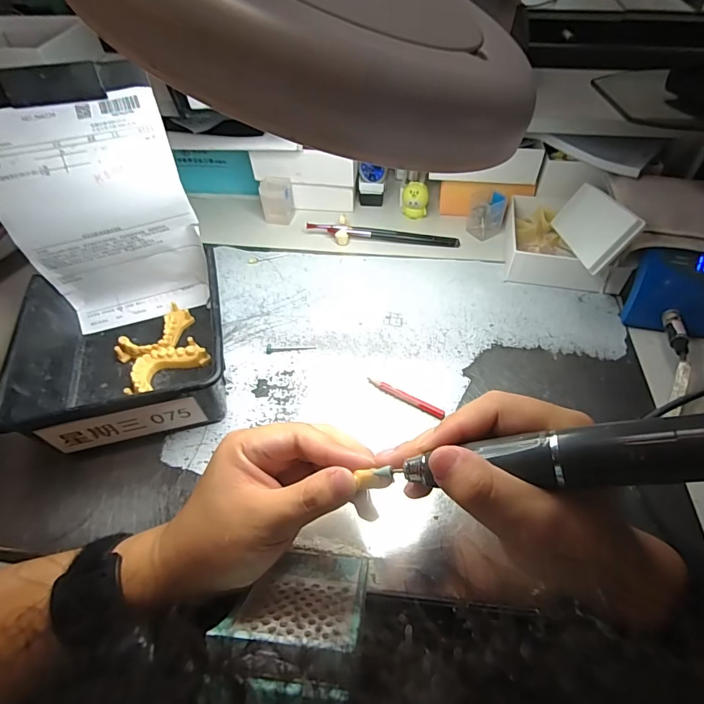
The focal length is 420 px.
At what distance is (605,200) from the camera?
427mm

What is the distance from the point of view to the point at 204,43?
0.143m

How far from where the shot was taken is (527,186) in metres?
0.520

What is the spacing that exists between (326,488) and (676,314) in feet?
1.284

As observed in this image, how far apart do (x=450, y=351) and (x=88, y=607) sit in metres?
0.331

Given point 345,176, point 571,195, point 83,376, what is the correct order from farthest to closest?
point 345,176, point 571,195, point 83,376

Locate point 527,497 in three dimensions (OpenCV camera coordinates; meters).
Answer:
(0.076, 0.063, 0.175)

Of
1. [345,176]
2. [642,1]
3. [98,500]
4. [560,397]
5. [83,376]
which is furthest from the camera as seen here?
[642,1]

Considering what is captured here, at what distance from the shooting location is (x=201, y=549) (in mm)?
226

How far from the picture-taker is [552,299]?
1.498 ft

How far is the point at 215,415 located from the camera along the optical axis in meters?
0.368

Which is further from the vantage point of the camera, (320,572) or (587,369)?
(587,369)

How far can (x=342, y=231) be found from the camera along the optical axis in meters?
0.530

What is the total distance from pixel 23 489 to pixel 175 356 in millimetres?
153

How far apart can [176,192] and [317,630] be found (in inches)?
14.16

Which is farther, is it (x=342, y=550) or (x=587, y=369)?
(x=587, y=369)

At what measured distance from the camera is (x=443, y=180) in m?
0.546

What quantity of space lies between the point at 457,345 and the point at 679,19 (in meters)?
1.536

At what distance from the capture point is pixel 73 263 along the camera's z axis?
41.2 centimetres

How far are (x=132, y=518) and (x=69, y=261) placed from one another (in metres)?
0.245

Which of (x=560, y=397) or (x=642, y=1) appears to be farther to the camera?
(x=642, y=1)

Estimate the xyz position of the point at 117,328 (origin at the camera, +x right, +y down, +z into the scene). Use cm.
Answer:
(-23.9, -2.3, 45.0)

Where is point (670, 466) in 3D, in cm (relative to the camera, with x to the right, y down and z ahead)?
(12.8, 4.6, 16.1)
